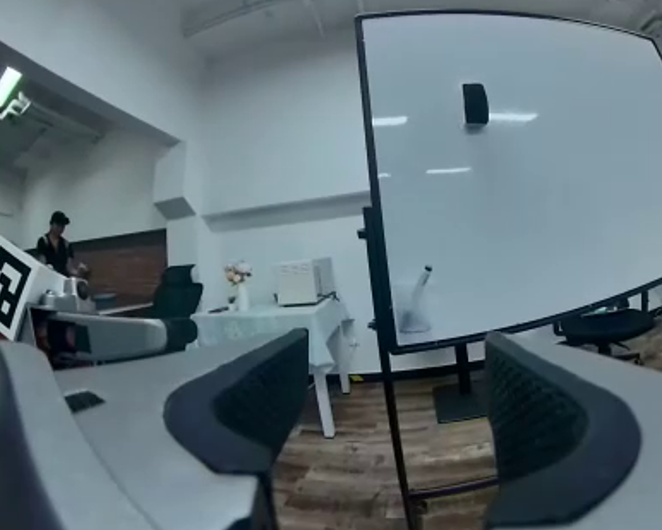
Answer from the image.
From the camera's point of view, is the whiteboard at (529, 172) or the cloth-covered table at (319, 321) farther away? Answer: The cloth-covered table is deeper.
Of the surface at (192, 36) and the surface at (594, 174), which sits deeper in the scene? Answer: The farther one is the surface at (192, 36).
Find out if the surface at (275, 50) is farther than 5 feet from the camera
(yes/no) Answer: Yes
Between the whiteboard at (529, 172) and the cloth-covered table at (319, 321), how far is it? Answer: Roughly 4.2 feet.
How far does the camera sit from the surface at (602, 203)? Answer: Roughly 1.4 feet from the viewpoint.
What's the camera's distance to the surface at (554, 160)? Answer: Depth: 1.5 feet.
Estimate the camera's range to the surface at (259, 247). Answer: 7.3 feet, roughly.
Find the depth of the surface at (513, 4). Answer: I'd estimate 4.0 feet.
